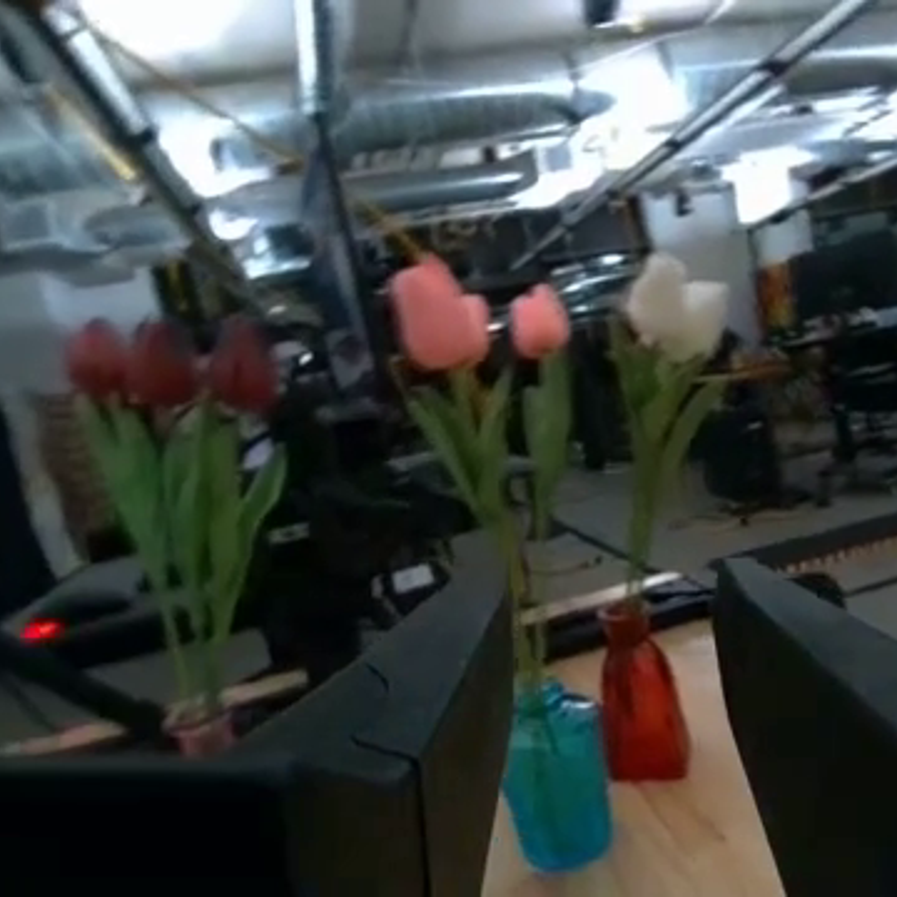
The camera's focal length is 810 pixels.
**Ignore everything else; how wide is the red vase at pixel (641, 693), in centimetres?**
roughly 4.9 centimetres

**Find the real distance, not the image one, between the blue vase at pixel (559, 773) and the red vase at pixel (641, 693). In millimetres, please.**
roughly 100 millimetres

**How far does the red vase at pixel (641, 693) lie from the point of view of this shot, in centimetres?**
roughly 52.1 centimetres

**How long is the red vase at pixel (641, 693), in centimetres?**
roughly 11.6 centimetres

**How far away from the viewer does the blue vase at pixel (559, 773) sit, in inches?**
roughly 17.3 inches

